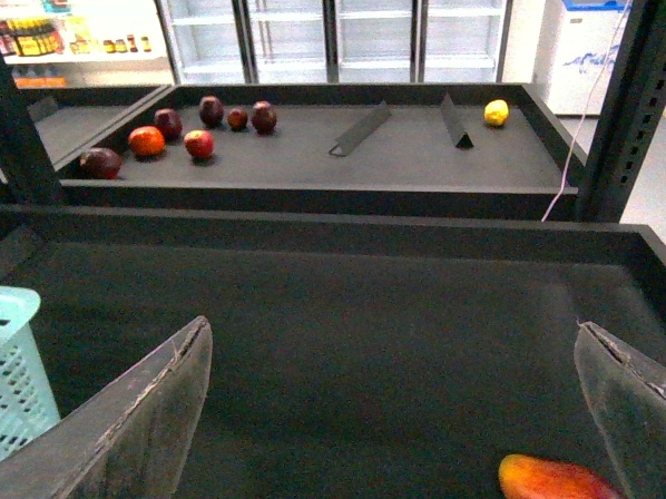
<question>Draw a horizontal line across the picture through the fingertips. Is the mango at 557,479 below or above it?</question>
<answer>below</answer>
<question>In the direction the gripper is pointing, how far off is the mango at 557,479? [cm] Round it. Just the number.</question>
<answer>18</answer>
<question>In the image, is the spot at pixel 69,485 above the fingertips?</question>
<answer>no</answer>
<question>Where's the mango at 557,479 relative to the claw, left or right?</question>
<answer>right</answer>
